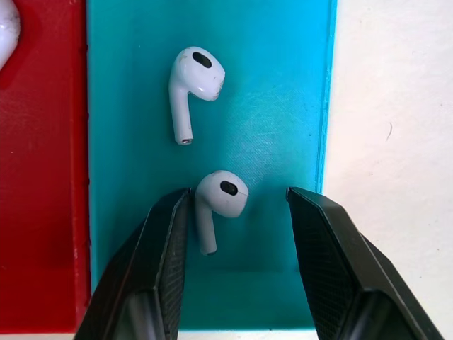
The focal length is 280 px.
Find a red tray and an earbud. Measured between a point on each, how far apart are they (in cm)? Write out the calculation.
Red tray: at (32, 118), depth ≈ 8.4 cm
Earbud: at (197, 74), depth ≈ 8.5 cm
Offset across the image ≈ 5.2 cm
Depth offset = 8.5 - 8.4 = 0.1 cm
Distance = √(offset across the image² + depth offset²) = √(5.2² + 0.1²) = 5.2 cm
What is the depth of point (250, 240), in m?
0.10
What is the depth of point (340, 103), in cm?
10.9
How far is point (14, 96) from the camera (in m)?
0.08
